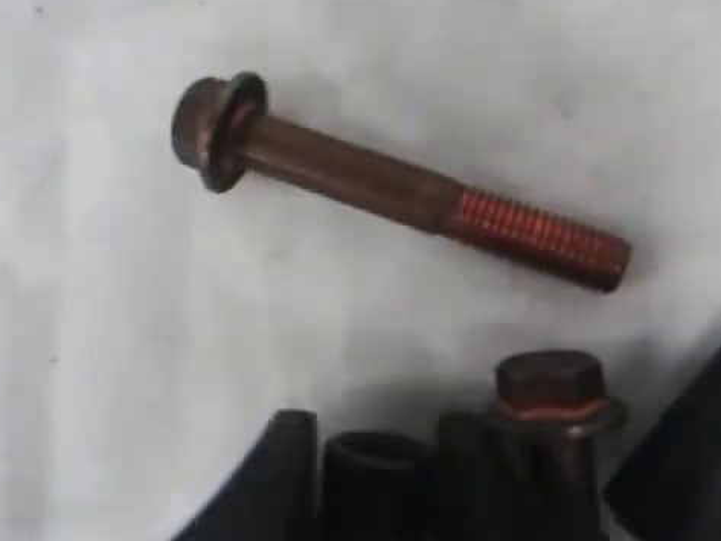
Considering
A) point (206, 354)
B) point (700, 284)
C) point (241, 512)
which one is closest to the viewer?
point (241, 512)

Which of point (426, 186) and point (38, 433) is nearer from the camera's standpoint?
point (426, 186)

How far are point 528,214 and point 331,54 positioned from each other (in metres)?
0.04

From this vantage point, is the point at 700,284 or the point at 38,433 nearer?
the point at 700,284

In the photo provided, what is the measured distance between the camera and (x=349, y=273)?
13.0 centimetres

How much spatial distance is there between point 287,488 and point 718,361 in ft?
0.20

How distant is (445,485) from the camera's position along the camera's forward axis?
0.334 feet

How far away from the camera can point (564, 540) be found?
0.08 metres

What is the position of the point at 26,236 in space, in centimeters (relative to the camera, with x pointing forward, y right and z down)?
(14.7, -6.5, -0.7)

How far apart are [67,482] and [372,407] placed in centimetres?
6.3

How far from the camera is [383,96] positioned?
0.13m

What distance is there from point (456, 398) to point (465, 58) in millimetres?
57

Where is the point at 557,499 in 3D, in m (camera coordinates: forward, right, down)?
(0.107, 0.028, 0.033)

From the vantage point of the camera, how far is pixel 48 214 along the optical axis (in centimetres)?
14.6

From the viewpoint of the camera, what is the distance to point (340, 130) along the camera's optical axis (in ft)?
0.43

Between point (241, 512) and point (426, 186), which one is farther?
point (426, 186)

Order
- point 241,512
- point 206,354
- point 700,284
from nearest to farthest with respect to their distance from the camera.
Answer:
point 241,512 → point 700,284 → point 206,354

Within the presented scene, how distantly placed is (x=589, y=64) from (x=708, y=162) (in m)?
0.02

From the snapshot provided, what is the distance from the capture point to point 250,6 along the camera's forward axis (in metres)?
0.13

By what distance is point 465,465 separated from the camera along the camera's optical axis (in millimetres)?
97

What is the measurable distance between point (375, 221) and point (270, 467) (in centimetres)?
4.9

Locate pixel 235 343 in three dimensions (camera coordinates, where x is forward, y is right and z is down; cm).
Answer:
(13.7, -2.3, 1.3)

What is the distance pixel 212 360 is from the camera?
0.452 feet
